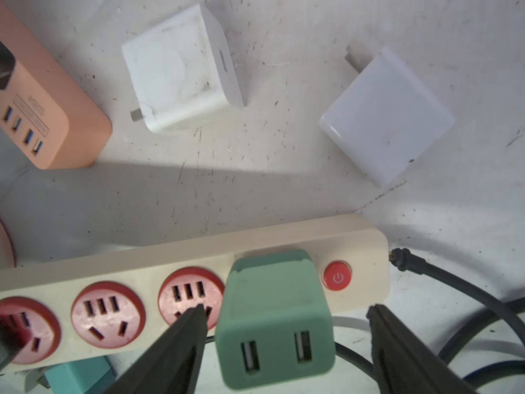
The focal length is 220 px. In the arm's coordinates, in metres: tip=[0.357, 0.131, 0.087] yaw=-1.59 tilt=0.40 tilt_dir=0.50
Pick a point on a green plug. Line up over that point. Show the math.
Green plug: at (275, 345)
Where the gripper would land: (285, 318)
Error right in the picture ≈ 0.000 m
Error up in the picture ≈ 0.003 m
Picture right, in the arm's axes = (cos(yaw), sin(yaw)) = (cos(-1.59), sin(-1.59)) = (-0.019, -1.000)
Picture up, in the arm's axes = (-sin(yaw), cos(yaw)) = (1.000, -0.019)
Move = error right × picture right + error up × picture up = 0.000 × (-0.019, -1.000) + 0.003 × (1.000, -0.019) = (0.003, 0.000) m
New position = tip + move = (0.357, 0.131) + (0.003, 0.000) = (0.360, 0.131) m
Distance to move = √(0.003² + 0.000²) = 0.003 m
Already lined up (within 0.02 m)? 0.003 < 0.02, so yes
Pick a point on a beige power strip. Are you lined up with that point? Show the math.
Beige power strip: at (338, 238)
Where the gripper would land: (285, 318)
Error right in the picture ≈ 0.023 m
Error up in the picture ≈ 0.025 m
Picture right, in the arm's axes = (cos(yaw), sin(yaw)) = (cos(-1.59), sin(-1.59)) = (-0.019, -1.000)
Picture up, in the arm's axes = (-sin(yaw), cos(yaw)) = (1.000, -0.019)
Move = error right × picture right + error up × picture up = 0.023 × (-0.019, -1.000) + 0.025 × (1.000, -0.019) = (0.025, -0.023) m
New position = tip + move = (0.357, 0.131) + (0.025, -0.023) = (0.382, 0.108) m
Distance to move = √(0.025² + (-0.023)²) = 0.034 m
Lined up (within 0.02 m)? 0.034 ≥ 0.02, so no
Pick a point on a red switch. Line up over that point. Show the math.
Red switch: at (336, 276)
Where the gripper would land: (285, 318)
Error right in the picture ≈ 0.022 m
Error up in the picture ≈ 0.006 m
Picture right, in the arm's axes = (cos(yaw), sin(yaw)) = (cos(-1.59), sin(-1.59)) = (-0.019, -1.000)
Picture up, in the arm's axes = (-sin(yaw), cos(yaw)) = (1.000, -0.019)
Move = error right × picture right + error up × picture up = 0.022 × (-0.019, -1.000) + 0.006 × (1.000, -0.019) = (0.006, -0.022) m
New position = tip + move = (0.357, 0.131) + (0.006, -0.022) = (0.363, 0.109) m
Distance to move = √(0.006² + (-0.022)²) = 0.023 m
Already lined up (within 0.02 m)? 0.023 ≥ 0.02, so no
